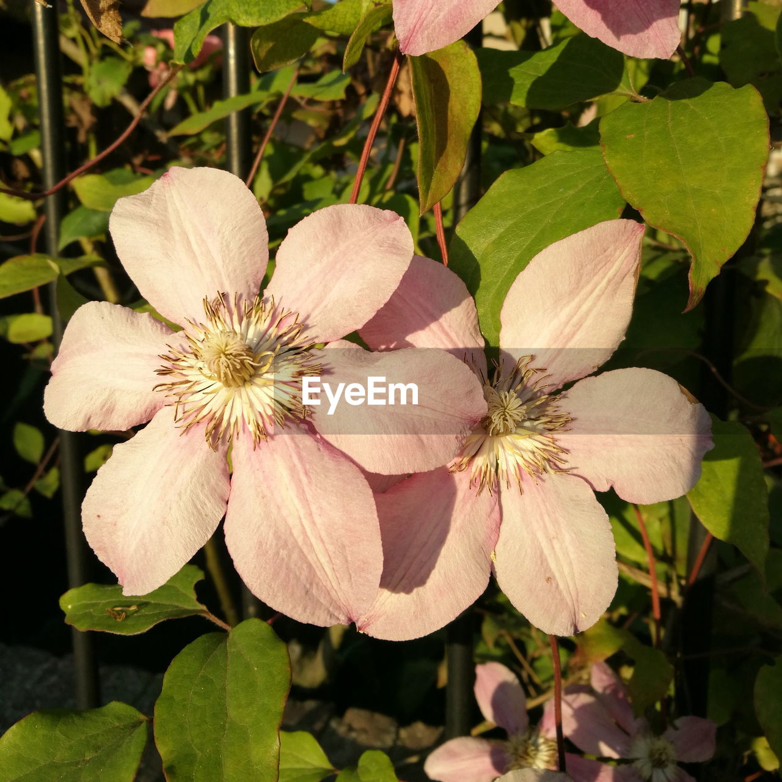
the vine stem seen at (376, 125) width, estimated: 2 mm
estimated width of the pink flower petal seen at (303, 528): 39 mm
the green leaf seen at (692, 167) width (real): 52 mm
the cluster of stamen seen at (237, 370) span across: 41 mm
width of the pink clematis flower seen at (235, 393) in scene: 118 mm
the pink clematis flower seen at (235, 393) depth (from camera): 300 mm
